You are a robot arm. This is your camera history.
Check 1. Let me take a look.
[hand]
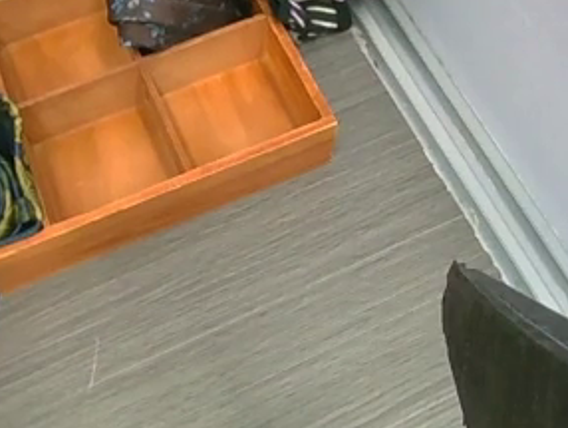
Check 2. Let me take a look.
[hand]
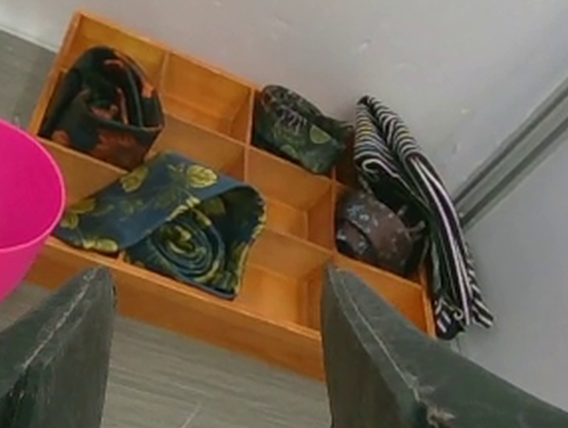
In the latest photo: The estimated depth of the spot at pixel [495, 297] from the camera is 77.2 centimeters.
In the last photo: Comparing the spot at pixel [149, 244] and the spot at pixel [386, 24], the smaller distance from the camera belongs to the spot at pixel [149, 244].
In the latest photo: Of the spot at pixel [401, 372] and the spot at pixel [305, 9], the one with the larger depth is the spot at pixel [305, 9].
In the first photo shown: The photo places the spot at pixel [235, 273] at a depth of 46.4 centimeters.
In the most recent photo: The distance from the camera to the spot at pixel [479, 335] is 76.8 centimeters.
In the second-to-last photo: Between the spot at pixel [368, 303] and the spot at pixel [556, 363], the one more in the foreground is the spot at pixel [556, 363].
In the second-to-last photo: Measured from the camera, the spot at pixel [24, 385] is 43.4 centimeters away.
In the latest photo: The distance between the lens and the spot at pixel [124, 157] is 56.3 centimeters.
